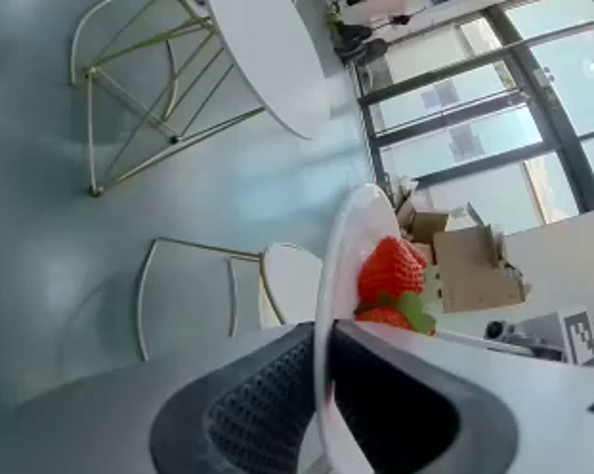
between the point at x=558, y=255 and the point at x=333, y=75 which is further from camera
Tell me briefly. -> The point at x=333, y=75, by depth.
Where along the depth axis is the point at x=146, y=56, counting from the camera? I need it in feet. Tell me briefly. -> Maybe 3.1 ft.
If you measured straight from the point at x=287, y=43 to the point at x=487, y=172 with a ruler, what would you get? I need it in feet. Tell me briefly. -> About 12.0 ft.
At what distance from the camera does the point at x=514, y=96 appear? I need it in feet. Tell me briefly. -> I'd estimate 9.9 ft.
